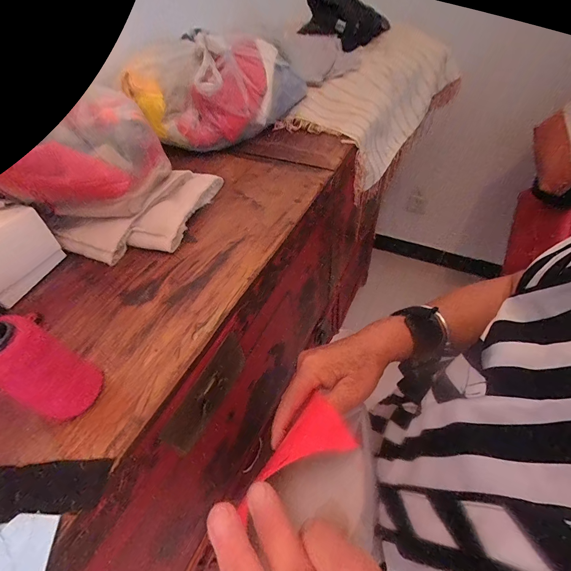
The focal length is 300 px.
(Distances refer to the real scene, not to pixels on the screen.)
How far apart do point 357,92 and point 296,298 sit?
0.525m

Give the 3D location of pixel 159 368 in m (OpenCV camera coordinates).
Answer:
(-0.125, 0.083, 0.303)

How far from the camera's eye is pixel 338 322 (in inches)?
45.85

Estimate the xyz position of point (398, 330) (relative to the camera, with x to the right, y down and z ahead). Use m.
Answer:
(0.117, 0.047, 0.314)

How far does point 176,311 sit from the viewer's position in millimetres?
344

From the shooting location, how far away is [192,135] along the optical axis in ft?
1.742

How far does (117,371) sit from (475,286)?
402mm

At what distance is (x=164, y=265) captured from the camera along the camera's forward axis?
39.2 centimetres

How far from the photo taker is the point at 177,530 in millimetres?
416

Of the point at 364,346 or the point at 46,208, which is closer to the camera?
the point at 364,346

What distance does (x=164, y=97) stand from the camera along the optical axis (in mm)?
511

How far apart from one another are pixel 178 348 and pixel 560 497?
30.0cm

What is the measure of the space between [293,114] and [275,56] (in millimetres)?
103

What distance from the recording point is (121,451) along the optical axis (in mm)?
258

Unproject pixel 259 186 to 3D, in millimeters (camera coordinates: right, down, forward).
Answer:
(-42, -158, 484)

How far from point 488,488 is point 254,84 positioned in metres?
0.623

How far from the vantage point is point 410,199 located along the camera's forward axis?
47.71 inches

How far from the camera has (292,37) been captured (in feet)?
2.690

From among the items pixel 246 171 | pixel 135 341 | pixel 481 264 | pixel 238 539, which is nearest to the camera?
pixel 238 539

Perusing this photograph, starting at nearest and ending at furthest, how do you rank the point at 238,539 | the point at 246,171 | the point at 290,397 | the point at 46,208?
the point at 238,539, the point at 290,397, the point at 46,208, the point at 246,171

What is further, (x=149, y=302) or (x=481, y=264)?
(x=481, y=264)

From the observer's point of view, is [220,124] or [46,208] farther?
[220,124]

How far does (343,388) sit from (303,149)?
1.432 ft
